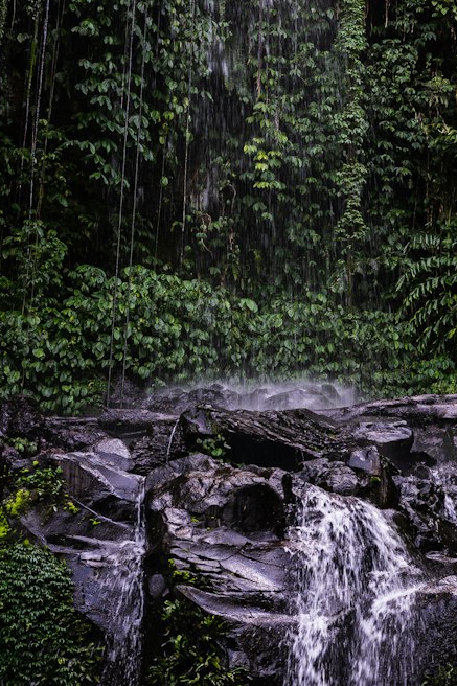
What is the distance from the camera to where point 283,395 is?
10.4m

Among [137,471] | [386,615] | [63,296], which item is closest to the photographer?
[386,615]

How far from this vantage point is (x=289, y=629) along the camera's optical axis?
5.44 meters

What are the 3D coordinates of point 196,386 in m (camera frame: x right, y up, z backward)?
(-0.31, -0.41, -10.27)

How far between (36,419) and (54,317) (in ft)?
6.53

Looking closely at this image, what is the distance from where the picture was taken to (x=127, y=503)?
655cm

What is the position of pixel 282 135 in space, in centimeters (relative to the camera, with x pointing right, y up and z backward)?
(60, 230, -1127)

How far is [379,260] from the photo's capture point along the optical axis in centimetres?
1146

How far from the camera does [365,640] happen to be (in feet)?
18.2

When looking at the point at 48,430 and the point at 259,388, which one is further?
the point at 259,388

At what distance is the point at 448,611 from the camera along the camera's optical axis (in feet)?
18.1

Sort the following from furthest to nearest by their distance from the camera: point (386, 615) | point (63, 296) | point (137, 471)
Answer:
1. point (63, 296)
2. point (137, 471)
3. point (386, 615)

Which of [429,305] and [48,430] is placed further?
[429,305]

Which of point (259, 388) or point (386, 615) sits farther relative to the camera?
point (259, 388)

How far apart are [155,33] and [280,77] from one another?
4.94 ft

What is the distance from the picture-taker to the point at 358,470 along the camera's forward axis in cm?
690

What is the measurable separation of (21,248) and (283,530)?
16.5ft

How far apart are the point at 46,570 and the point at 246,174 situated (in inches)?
243

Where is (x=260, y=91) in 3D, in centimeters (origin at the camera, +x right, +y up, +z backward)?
(36, 280, -1131)

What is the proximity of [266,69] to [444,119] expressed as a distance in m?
2.13

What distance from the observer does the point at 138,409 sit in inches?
362

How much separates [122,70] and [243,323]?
9.59ft

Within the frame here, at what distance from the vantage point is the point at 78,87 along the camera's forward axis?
34.9 feet
